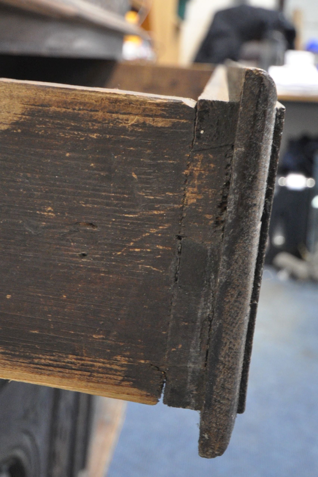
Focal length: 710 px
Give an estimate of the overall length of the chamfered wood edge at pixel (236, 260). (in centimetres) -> ~17.5 cm
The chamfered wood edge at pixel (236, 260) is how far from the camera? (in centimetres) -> ~32.0 cm
